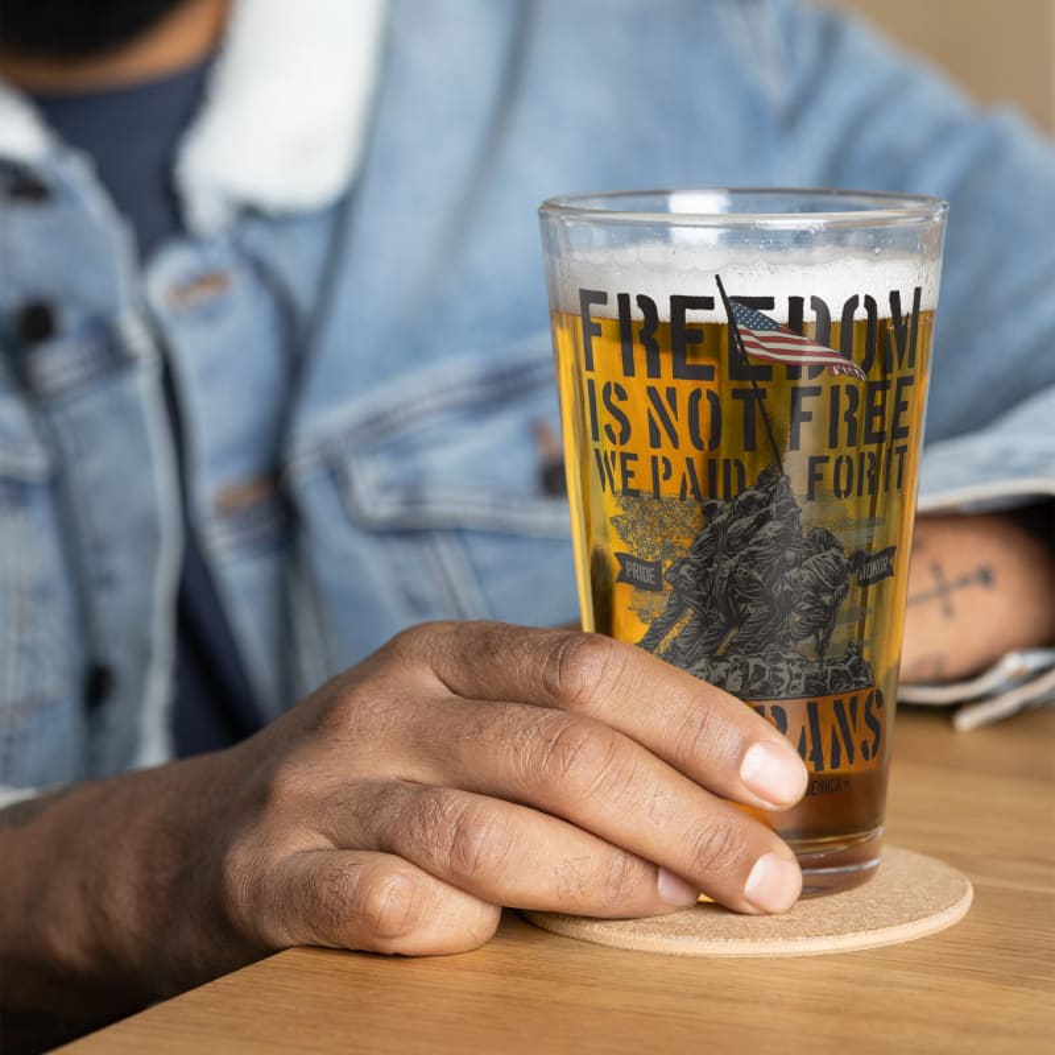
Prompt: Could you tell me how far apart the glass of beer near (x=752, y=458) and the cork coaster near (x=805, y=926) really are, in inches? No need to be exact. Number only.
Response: 4

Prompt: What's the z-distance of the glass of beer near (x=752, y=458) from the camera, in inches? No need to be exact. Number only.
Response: 18

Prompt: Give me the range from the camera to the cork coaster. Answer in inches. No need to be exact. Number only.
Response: 18

